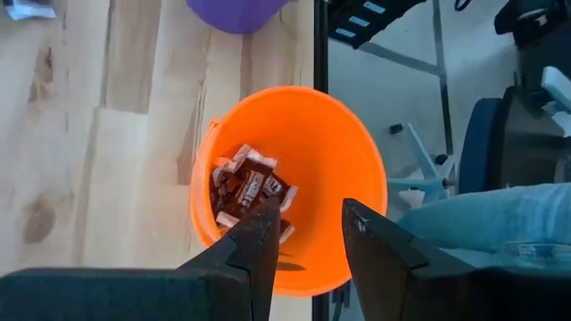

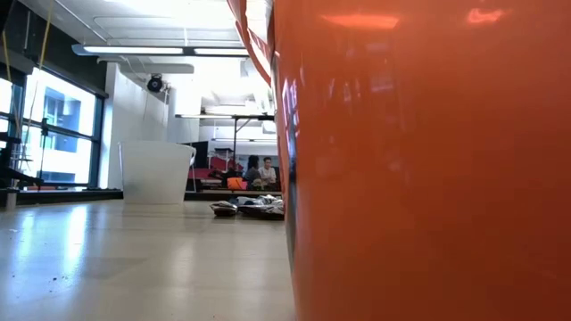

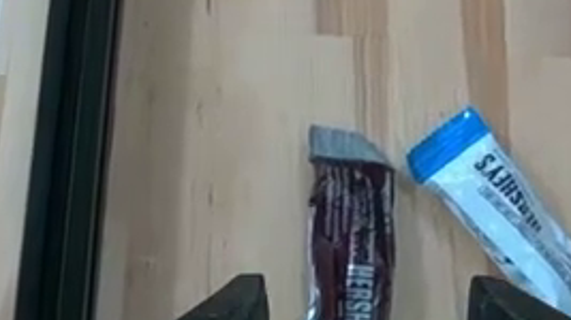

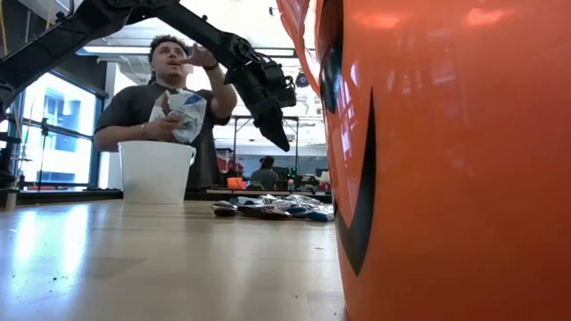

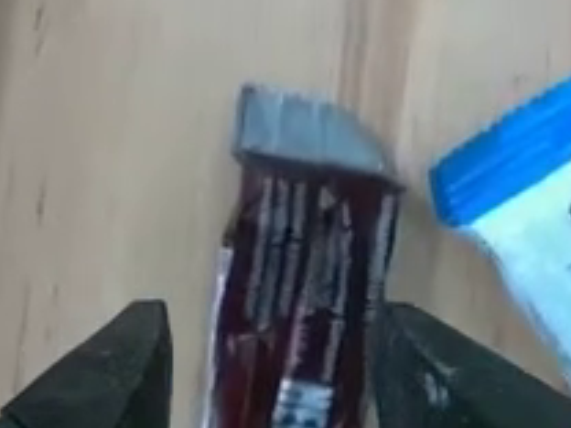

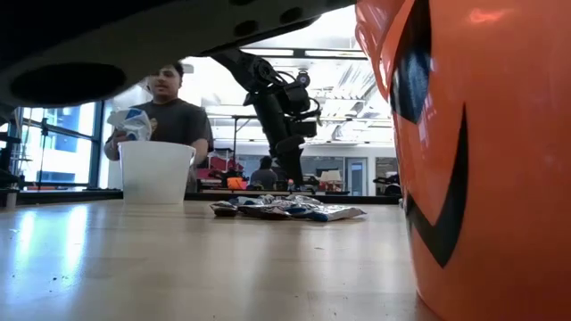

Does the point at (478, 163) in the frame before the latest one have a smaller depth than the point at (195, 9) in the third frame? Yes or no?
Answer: yes
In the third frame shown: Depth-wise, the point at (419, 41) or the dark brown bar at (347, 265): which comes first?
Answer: the dark brown bar at (347, 265)
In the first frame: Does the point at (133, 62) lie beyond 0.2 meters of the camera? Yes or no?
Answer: yes
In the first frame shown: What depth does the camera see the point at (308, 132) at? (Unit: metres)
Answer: 0.252 meters
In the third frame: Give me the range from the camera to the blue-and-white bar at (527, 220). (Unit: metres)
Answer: 0.217 meters
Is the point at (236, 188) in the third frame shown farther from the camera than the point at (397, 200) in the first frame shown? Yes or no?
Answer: no
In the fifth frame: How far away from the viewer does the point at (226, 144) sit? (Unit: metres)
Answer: 0.156 meters
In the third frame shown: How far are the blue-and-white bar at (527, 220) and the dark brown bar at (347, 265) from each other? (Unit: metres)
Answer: 0.059 meters
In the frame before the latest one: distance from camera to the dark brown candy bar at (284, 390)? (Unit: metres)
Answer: 0.142 meters
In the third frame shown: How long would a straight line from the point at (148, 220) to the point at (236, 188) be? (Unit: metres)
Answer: 0.031 meters
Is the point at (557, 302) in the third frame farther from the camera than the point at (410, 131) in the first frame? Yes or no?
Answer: no
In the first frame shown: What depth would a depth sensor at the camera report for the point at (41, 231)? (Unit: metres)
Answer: 0.222 meters
